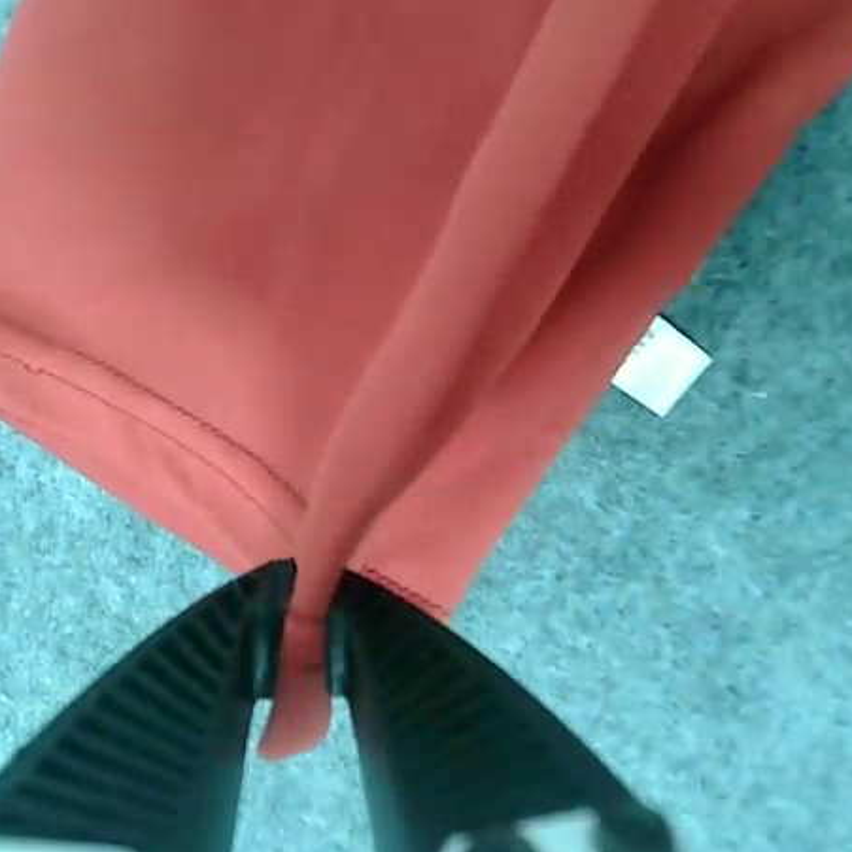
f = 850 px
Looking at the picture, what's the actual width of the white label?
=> 0.5 in.
